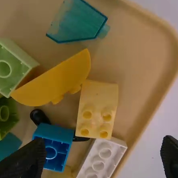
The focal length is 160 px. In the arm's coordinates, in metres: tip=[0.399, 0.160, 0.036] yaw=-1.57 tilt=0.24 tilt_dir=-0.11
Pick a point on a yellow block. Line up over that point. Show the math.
Yellow block: at (98, 108)
Going straight down, the gripper lands at: (102, 118)
Offset right in the picture ≈ -0.004 m
Offset up in the picture ≈ 0.008 m
Picture right, in the arm's axes = (cos(yaw), sin(yaw)) = (cos(-1.57), sin(-1.57)) = (0.001, -1.000)
Picture up, in the arm's axes = (-sin(yaw), cos(yaw)) = (1.000, 0.001)
Move = offset right * picture right + offset up * picture up = -0.004 * (0.001, -1.000) + 0.008 * (1.000, 0.001) = (0.008, 0.004) m
Target = tip + move = (0.399, 0.160) + (0.008, 0.004) = (0.407, 0.164) m
Length of the move = sqrt(0.008^2 + 0.004^2) = 0.009 m
Lined up to begin with (within 0.02 m)? 0.009 < 0.02, so yes
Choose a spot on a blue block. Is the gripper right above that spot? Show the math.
Blue block: at (53, 146)
Going straight down, the gripper lands at: (102, 118)
Offset right in the picture ≈ -0.041 m
Offset up in the picture ≈ -0.022 m
Picture right, in the arm's axes = (cos(yaw), sin(yaw)) = (cos(-1.57), sin(-1.57)) = (0.001, -1.000)
Picture up, in the arm's axes = (-sin(yaw), cos(yaw)) = (1.000, 0.001)
Move = offset right * picture right + offset up * picture up = -0.041 * (0.001, -1.000) + (-0.022) * (1.000, 0.001) = (-0.022, 0.041) m
Target = tip + move = (0.399, 0.160) + (-0.022, 0.041) = (0.377, 0.201) m
Length of the move = sqrt((-0.022)^2 + 0.041^2) = 0.047 m
Lined up (within 0.02 m)? 0.047 >= 0.02, so no
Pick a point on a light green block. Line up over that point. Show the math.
Light green block: at (4, 67)
Going straight down, the gripper lands at: (102, 118)
Offset right in the picture ≈ -0.075 m
Offset up in the picture ≈ 0.044 m
Picture right, in the arm's axes = (cos(yaw), sin(yaw)) = (cos(-1.57), sin(-1.57)) = (0.001, -1.000)
Picture up, in the arm's axes = (-sin(yaw), cos(yaw)) = (1.000, 0.001)
Move = offset right * picture right + offset up * picture up = -0.075 * (0.001, -1.000) + 0.044 * (1.000, 0.001) = (0.044, 0.075) m
Target = tip + move = (0.399, 0.160) + (0.044, 0.075) = (0.443, 0.235) m
Length of the move = sqrt(0.044^2 + 0.075^2) = 0.087 m
Lined up to begin with (within 0.02 m)? 0.087 >= 0.02, so no
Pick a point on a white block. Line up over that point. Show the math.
White block: at (100, 161)
Going straight down, the gripper lands at: (102, 118)
Offset right in the picture ≈ -0.002 m
Offset up in the picture ≈ -0.052 m
Picture right, in the arm's axes = (cos(yaw), sin(yaw)) = (cos(-1.57), sin(-1.57)) = (0.001, -1.000)
Picture up, in the arm's axes = (-sin(yaw), cos(yaw)) = (1.000, 0.001)
Move = offset right * picture right + offset up * picture up = -0.002 * (0.001, -1.000) + (-0.052) * (1.000, 0.001) = (-0.052, 0.002) m
Target = tip + move = (0.399, 0.160) + (-0.052, 0.002) = (0.347, 0.162) m
Length of the move = sqrt((-0.052)^2 + 0.002^2) = 0.052 m
Lined up to begin with (within 0.02 m)? 0.052 >= 0.02, so no
